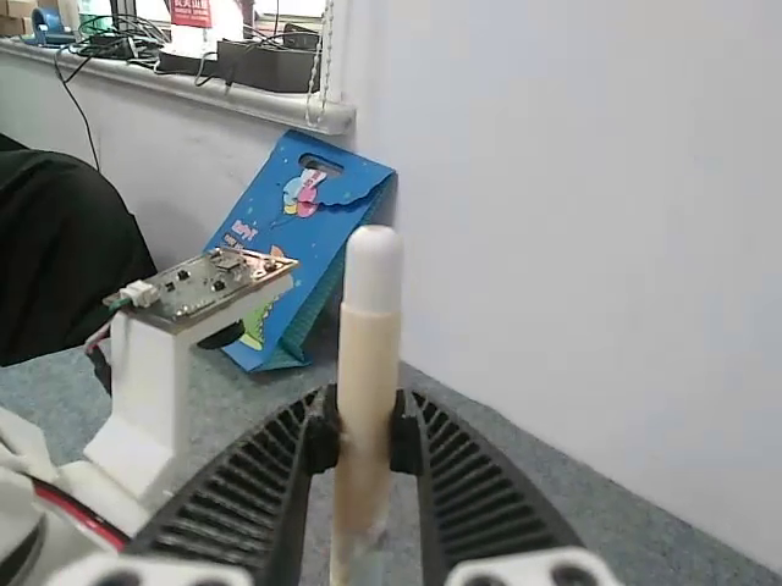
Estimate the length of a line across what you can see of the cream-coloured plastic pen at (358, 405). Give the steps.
Real size ≈ 1.3 cm
Edge pixels: (337, 405), (394, 407)
Size in pixels = √((394 − 337)² + (407 − 405)²) = 57 px
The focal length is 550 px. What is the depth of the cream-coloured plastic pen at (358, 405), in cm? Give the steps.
Distance = focal length × real size / size in pixels = 550 × 1.3 / 57 = 12.5 cm
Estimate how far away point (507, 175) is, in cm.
49.8
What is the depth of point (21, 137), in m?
1.259
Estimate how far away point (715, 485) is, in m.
0.435
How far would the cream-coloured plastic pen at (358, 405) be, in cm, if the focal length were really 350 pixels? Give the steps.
Distance = focal length × real size / size in pixels = 350 × 1.3 / 57 = 8.0 cm
